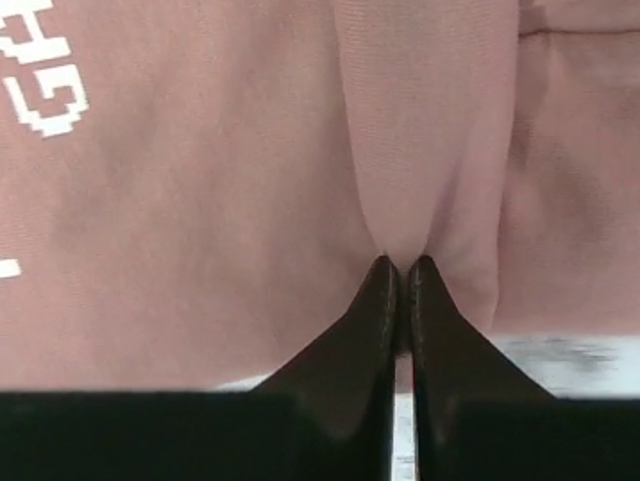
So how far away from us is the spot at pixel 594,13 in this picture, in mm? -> 121
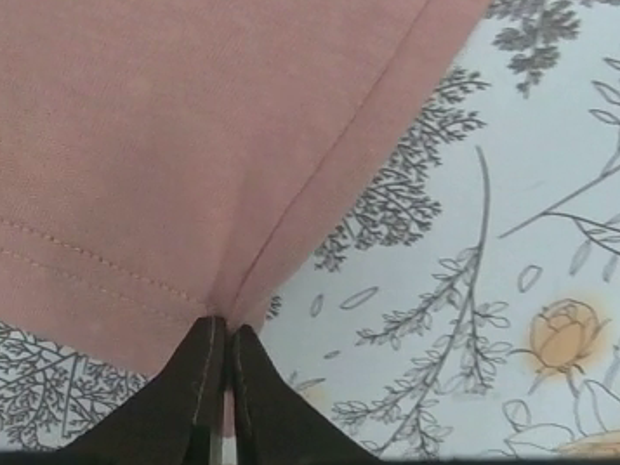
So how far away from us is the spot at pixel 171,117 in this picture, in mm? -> 132
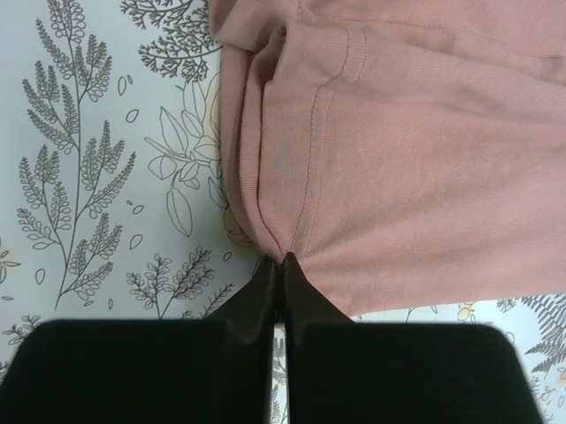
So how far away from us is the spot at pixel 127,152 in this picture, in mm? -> 125
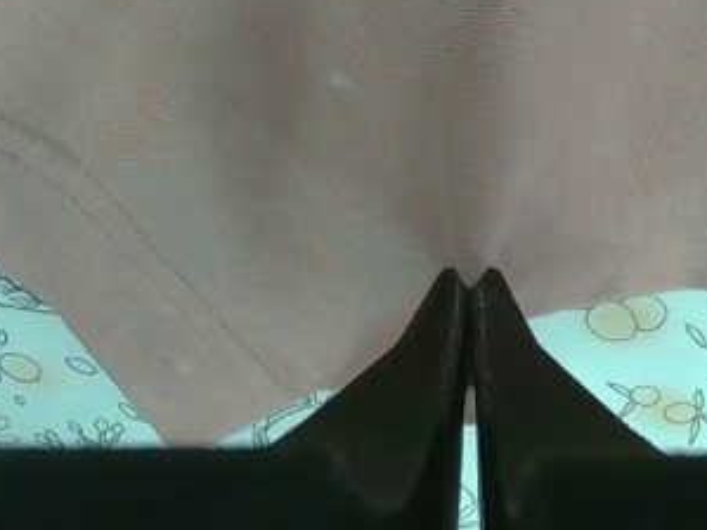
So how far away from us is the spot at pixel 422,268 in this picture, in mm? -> 164
